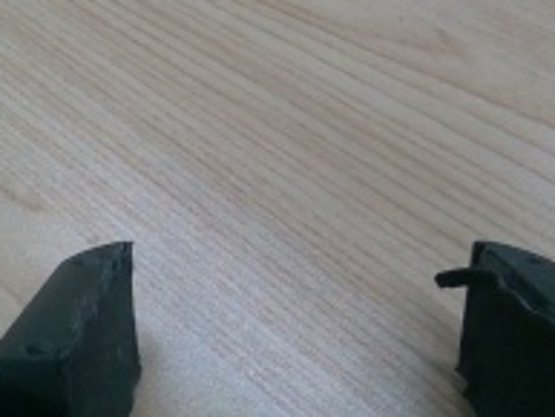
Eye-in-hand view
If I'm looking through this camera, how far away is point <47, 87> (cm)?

About 14.3cm from the camera.

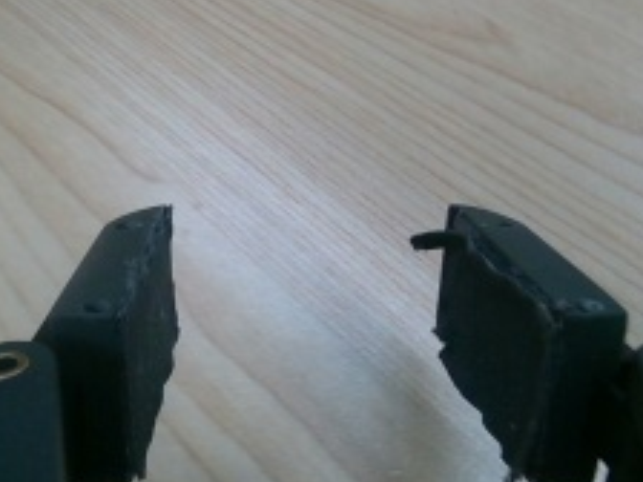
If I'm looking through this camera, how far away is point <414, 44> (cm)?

About 17.5cm from the camera.

